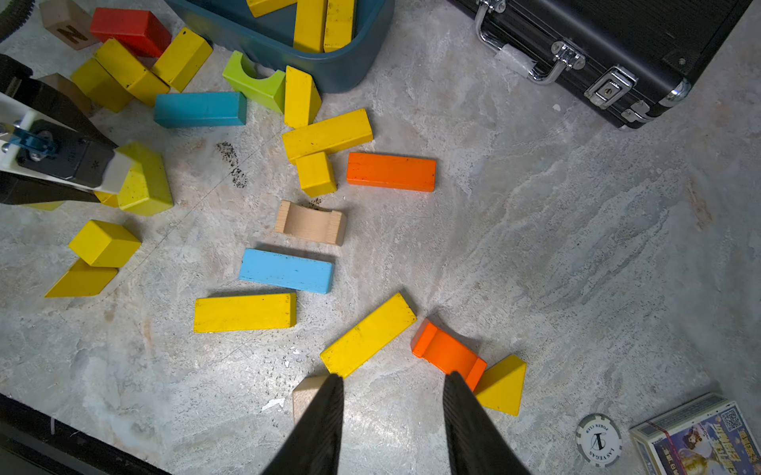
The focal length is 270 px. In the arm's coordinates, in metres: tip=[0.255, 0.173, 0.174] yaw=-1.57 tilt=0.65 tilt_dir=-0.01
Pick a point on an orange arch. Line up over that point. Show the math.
Orange arch: at (448, 355)
Going straight down, the gripper lands at: (384, 326)
Error right in the image: about 0.059 m
Error up in the image: about -0.023 m
Image right, in the arm's axes = (cos(yaw), sin(yaw)) = (cos(-1.57), sin(-1.57)) = (0.001, -1.000)
Image up, in the arm's axes = (-sin(yaw), cos(yaw)) = (1.000, 0.001)
Move = error right * image right + error up * image up = 0.059 * (0.001, -1.000) + (-0.023) * (1.000, 0.001) = (-0.023, -0.059) m
New position = tip + move = (0.255, 0.173) + (-0.023, -0.059) = (0.232, 0.114) m
Length of the move = sqrt((-0.023)^2 + (-0.059)^2) = 0.063 m
Lined up already (within 0.02 m)? 0.063 >= 0.02, so no
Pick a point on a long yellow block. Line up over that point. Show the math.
Long yellow block: at (369, 335)
Going straight down, the gripper lands at: (384, 326)
Error right in the image: about -0.013 m
Error up in the image: about -0.007 m
Image right, in the arm's axes = (cos(yaw), sin(yaw)) = (cos(-1.57), sin(-1.57)) = (0.001, -1.000)
Image up, in the arm's axes = (-sin(yaw), cos(yaw)) = (1.000, 0.001)
Move = error right * image right + error up * image up = -0.013 * (0.001, -1.000) + (-0.007) * (1.000, 0.001) = (-0.007, 0.013) m
New position = tip + move = (0.255, 0.173) + (-0.007, 0.013) = (0.248, 0.186) m
Length of the move = sqrt((-0.007)^2 + 0.013^2) = 0.015 m
Lined up already (within 0.02 m)? 0.015 < 0.02, so yes
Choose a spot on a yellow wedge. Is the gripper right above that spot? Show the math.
Yellow wedge: at (502, 384)
Going straight down, the gripper lands at: (384, 326)
Error right in the image: about 0.102 m
Error up in the image: about -0.042 m
Image right, in the arm's axes = (cos(yaw), sin(yaw)) = (cos(-1.57), sin(-1.57)) = (0.001, -1.000)
Image up, in the arm's axes = (-sin(yaw), cos(yaw)) = (1.000, 0.001)
Move = error right * image right + error up * image up = 0.102 * (0.001, -1.000) + (-0.042) * (1.000, 0.001) = (-0.042, -0.102) m
New position = tip + move = (0.255, 0.173) + (-0.042, -0.102) = (0.213, 0.071) m
Length of the move = sqrt((-0.042)^2 + (-0.102)^2) = 0.110 m
Lined up (within 0.02 m)? 0.110 >= 0.02, so no
